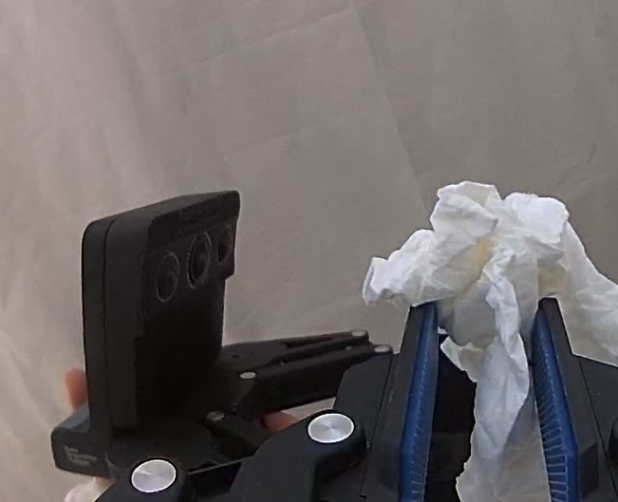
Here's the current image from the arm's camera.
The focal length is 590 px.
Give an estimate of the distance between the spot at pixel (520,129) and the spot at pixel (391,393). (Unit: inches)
23.7 inches.

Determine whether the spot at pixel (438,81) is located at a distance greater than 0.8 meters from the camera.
No.

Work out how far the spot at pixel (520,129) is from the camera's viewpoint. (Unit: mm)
624 millimeters.

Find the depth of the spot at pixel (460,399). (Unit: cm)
18.0 centimeters.

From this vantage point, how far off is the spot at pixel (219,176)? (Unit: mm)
612 millimeters.

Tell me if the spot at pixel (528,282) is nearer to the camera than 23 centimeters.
Yes.

